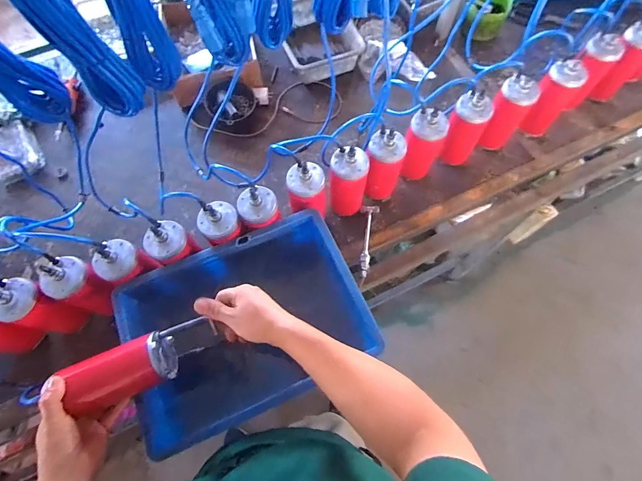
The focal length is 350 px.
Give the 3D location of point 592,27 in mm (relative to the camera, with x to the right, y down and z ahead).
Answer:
(626, -490, 812)

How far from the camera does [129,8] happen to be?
444 mm

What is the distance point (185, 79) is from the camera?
2.870 feet

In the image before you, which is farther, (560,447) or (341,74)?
(560,447)

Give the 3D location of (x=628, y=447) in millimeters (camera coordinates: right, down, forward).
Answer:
(1115, 750, 1278)

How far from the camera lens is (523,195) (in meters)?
0.81

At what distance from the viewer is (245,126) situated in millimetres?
953

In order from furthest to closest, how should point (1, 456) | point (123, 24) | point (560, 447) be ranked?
point (560, 447) → point (1, 456) → point (123, 24)

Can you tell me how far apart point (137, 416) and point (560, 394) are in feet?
5.38

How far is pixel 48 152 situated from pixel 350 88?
0.79m

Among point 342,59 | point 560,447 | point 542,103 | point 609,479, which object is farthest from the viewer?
point 560,447

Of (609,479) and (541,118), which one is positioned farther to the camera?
(609,479)

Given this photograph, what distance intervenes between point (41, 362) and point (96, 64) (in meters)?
0.60

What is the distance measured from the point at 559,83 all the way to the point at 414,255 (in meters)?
0.48

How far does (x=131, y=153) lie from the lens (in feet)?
2.95

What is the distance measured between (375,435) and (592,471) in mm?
1497

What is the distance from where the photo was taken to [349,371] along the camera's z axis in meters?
0.43

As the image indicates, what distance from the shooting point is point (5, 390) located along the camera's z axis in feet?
2.24

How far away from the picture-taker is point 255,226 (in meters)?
0.65

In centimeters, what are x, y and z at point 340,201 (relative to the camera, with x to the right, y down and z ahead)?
(4.4, -8.9, 80.9)

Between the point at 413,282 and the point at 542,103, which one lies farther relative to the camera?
the point at 413,282

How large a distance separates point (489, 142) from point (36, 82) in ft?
2.95

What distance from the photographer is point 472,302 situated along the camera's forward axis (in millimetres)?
1830
